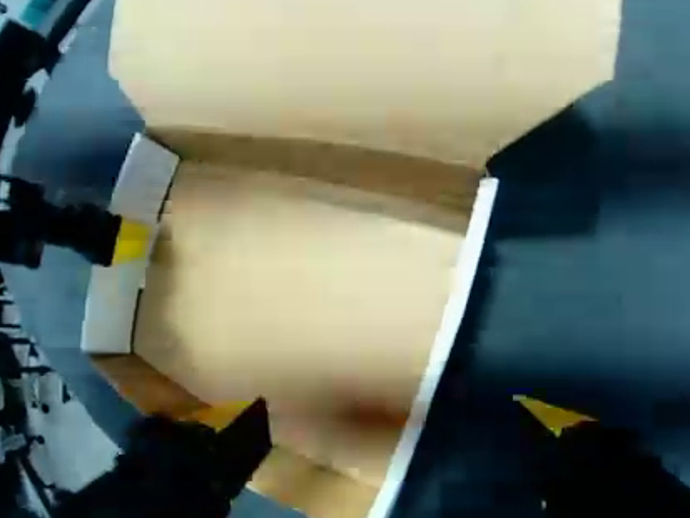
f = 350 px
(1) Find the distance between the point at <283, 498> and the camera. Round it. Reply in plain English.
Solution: From the lens, the point at <283, 498> is about 12 centimeters away.
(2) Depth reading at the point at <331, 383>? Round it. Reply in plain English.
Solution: The point at <331, 383> lies at roughly 16 centimeters from the camera.
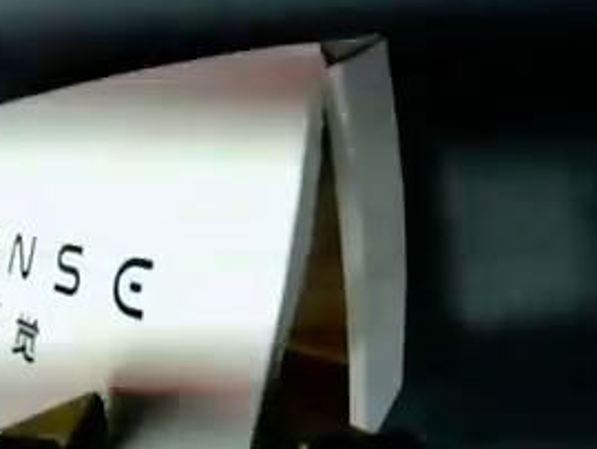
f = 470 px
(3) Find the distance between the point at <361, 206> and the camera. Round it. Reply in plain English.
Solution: From the lens, the point at <361, 206> is about 11 centimeters away.
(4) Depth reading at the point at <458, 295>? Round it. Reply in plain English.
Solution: The point at <458, 295> lies at roughly 16 centimeters from the camera.
